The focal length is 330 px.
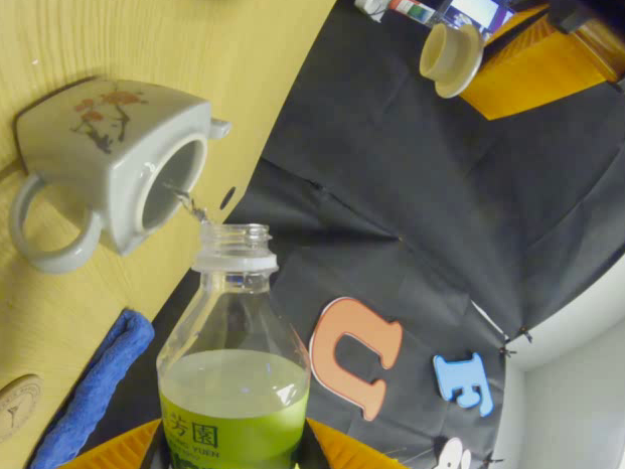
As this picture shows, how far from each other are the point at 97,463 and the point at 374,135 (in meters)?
1.027

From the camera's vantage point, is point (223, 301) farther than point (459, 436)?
No

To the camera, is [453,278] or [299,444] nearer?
[299,444]

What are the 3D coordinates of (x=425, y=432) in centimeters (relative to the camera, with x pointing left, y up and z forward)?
(-38.3, -63.5, 75.5)

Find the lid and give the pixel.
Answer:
(461, 61)

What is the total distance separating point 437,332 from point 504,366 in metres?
0.636

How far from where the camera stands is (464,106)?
3.423 feet

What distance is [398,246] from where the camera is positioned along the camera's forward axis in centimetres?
106.7

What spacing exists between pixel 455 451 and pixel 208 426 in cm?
116.9

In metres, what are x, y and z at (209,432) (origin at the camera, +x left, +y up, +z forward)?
(0.032, -0.075, 0.085)

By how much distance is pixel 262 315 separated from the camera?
0.357ft

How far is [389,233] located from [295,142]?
45.4cm

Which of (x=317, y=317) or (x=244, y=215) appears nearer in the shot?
(x=317, y=317)

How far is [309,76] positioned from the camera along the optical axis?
929 millimetres

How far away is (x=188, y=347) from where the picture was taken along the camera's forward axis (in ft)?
0.325

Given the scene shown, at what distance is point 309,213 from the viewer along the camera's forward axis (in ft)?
3.223

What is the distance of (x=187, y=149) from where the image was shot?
120mm

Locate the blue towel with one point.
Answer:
(93, 391)

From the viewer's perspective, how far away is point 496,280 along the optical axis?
112.2cm
